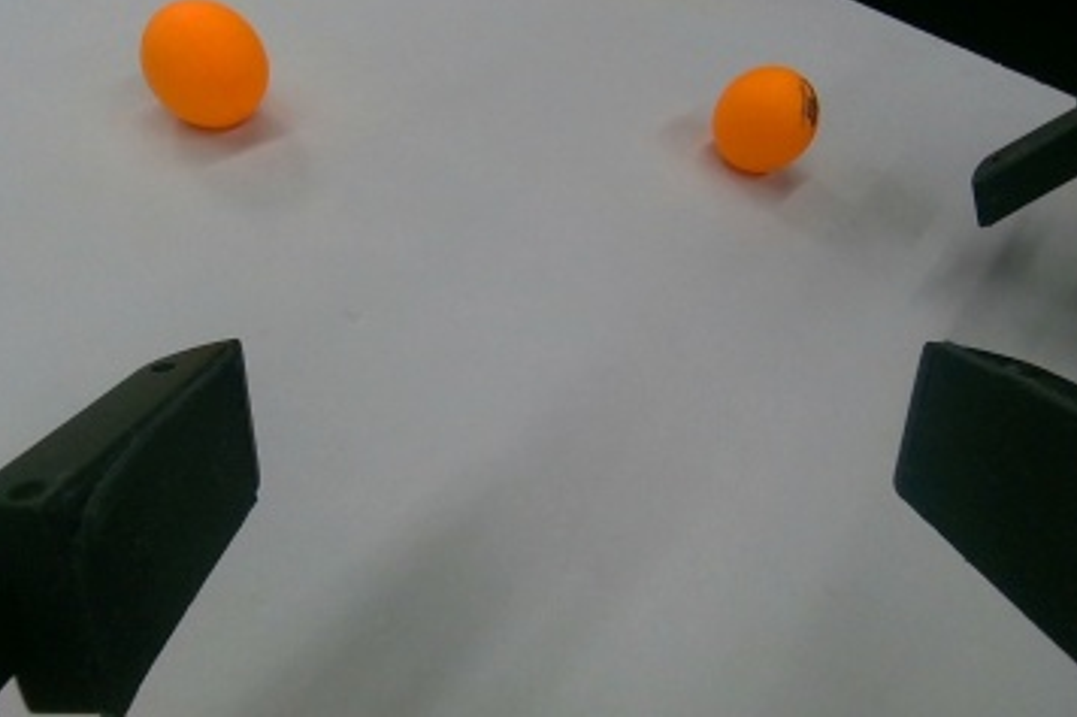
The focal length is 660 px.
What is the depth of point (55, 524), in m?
0.057
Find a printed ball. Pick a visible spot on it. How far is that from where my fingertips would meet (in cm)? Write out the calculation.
Where the fingertips would meet: at (563, 365), depth: about 11.2 cm
Printed ball: at (766, 119), depth: about 24.6 cm
Forward = object depth - fingertip depth = 24.6 - 11.2 = 13.4 cm
Right of the fingertips: about 8.9 cm
Down from the fingertips: about -9.0 cm
Straight-line distance = sqrt(forward^2 + right^2 + down^2) = sqrt(13.4^2 + 8.9^2 + (-9.0)^2) = 18.4 cm
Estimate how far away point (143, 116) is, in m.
0.233
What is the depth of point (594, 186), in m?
0.250
